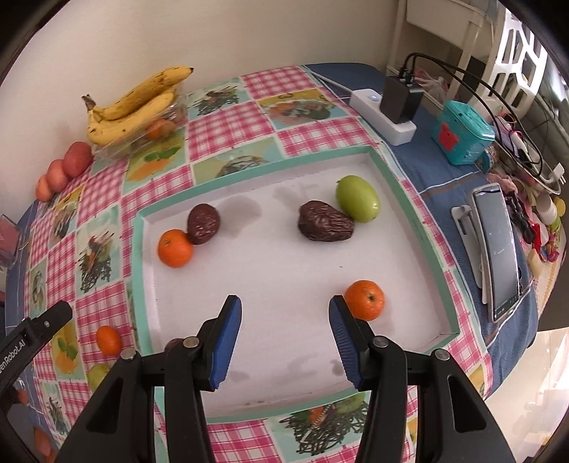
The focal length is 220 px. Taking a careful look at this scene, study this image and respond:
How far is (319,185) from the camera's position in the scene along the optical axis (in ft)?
0.766

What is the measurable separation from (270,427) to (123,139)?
41.4cm

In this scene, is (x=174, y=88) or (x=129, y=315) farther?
(x=174, y=88)

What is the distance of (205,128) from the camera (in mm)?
285

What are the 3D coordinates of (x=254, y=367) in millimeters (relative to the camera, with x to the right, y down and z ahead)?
(-26, 108, 171)

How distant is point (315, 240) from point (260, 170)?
9.4cm

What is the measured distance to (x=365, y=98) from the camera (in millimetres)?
263

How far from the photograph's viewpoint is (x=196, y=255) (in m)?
0.212

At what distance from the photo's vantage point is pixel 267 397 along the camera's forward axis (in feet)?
0.526

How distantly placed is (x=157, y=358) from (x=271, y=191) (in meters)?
0.200

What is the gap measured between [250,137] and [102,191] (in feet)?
0.852

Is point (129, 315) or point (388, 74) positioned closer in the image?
point (129, 315)

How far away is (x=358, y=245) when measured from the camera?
20.6 centimetres

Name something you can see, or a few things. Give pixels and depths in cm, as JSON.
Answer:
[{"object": "white tray", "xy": [386, 173], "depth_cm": 21.3}, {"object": "orange", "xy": [175, 248], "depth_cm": 18.5}, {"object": "dark wrinkled fruit", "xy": [203, 224], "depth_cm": 19.2}, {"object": "green fruit", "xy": [357, 198], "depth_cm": 18.9}]

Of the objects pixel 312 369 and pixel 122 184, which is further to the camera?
pixel 122 184

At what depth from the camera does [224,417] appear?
138 mm

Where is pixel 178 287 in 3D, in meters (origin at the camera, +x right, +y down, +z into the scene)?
(-0.107, 0.044, 0.201)

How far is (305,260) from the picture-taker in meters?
0.204
